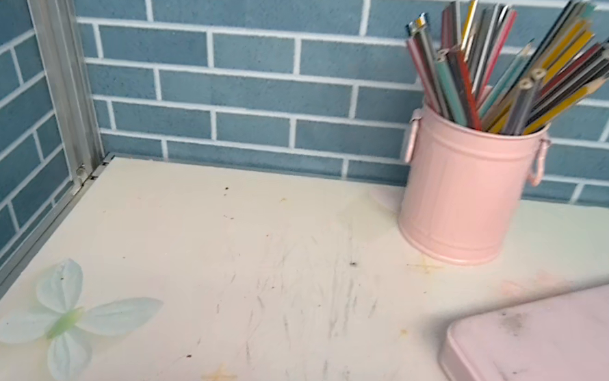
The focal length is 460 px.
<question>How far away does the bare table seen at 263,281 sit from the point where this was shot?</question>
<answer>around 14.9 in</answer>
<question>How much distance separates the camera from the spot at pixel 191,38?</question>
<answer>around 19.1 in</answer>
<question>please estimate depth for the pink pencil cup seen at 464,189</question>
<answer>around 14.9 in</answer>
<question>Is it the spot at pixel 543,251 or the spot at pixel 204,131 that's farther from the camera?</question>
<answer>the spot at pixel 204,131</answer>
